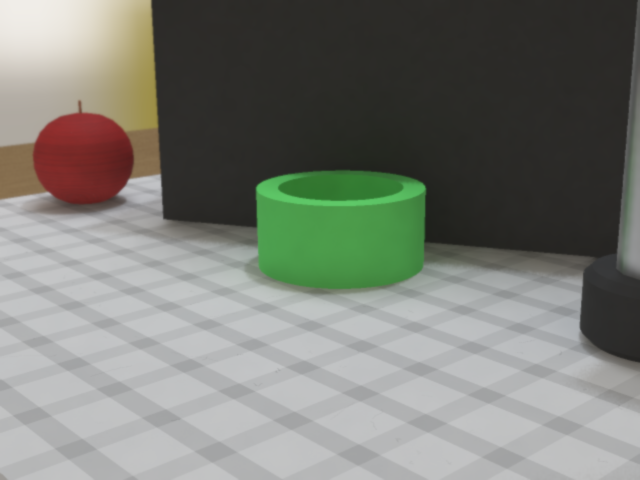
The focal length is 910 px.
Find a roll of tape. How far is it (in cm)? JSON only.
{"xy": [341, 229], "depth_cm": 50.4}
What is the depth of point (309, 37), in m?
0.589
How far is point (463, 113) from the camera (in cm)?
56.7
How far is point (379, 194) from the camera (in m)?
0.579
